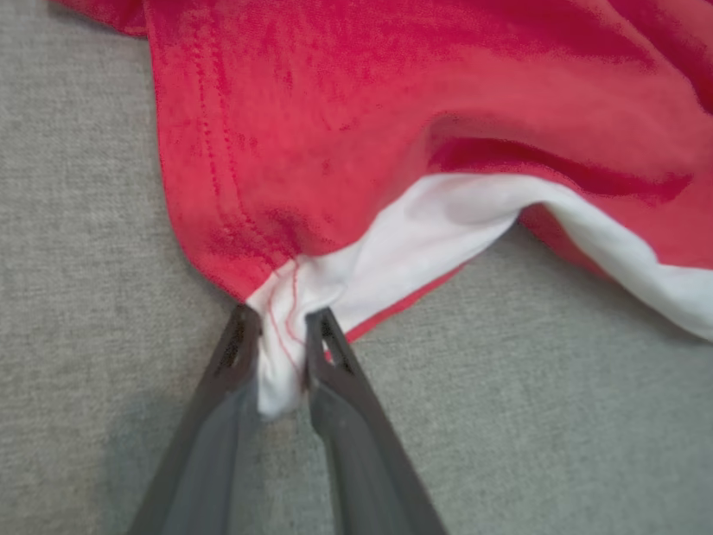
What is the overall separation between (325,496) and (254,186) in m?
0.080

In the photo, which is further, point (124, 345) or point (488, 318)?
point (488, 318)

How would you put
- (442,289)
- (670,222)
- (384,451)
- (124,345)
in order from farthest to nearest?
(670,222)
(442,289)
(124,345)
(384,451)

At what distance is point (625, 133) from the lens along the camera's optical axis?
0.140 m

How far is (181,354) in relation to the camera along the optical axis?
9.6 cm

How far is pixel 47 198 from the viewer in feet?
0.300

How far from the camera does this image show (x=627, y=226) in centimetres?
14.8

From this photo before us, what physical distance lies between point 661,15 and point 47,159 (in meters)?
0.204

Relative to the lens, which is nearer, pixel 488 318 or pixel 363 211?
pixel 363 211

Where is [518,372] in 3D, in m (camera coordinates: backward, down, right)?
(-0.140, 0.033, 0.050)

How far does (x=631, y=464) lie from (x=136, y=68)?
201 millimetres

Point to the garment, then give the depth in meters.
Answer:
[431, 98], 0.124 meters

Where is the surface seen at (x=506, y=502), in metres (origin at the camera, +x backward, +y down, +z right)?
(-0.126, 0.068, 0.043)

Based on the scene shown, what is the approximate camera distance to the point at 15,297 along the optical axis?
8.3 cm

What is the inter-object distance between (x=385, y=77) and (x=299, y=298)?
75 millimetres

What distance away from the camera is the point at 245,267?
0.101 metres

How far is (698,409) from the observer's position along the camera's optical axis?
173mm

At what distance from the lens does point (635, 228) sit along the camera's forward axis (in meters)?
0.149
